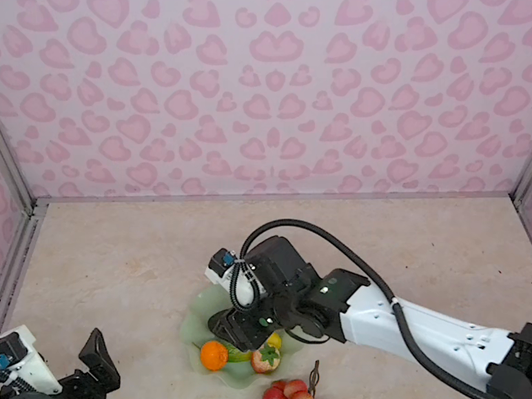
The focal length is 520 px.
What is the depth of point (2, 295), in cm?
110.8
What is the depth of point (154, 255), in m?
1.132
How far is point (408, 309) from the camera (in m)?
0.571
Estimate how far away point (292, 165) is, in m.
1.204
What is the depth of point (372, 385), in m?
0.937
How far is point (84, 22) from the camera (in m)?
0.942
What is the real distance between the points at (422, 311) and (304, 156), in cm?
67.1
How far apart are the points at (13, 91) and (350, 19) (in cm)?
68.0
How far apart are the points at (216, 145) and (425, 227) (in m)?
0.512
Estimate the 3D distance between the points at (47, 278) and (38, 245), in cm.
10.8
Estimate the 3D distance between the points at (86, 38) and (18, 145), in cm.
32.4
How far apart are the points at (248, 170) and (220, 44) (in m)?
0.310
